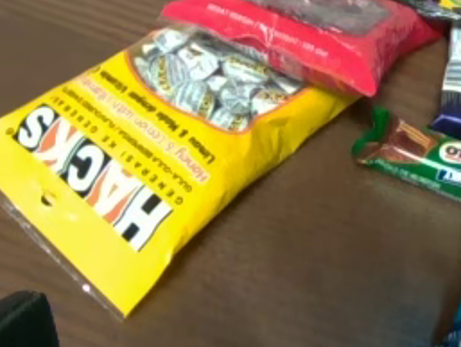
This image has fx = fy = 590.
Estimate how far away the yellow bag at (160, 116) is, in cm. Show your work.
Actual size ≈ 12.0 cm
Endpoints: (35, 236), (232, 49)
Apparent size = √((232 - 35)² + (236 - 49)²) = 272 px
Depth = focal length · actual size / apparent size = 590 · 12.0 / 272 = 26.0 cm
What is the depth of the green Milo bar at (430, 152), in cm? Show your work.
Actual size ≈ 2.7 cm
Endpoints: (418, 184), (438, 134)
Apparent size = √((438 - 418)² + (184 - 134)²) = 54 px
Depth = focal length · actual size / apparent size = 590 · 2.7 / 54 = 29.5 cm
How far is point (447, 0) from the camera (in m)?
0.37
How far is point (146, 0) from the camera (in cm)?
36.8
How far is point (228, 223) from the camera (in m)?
0.26
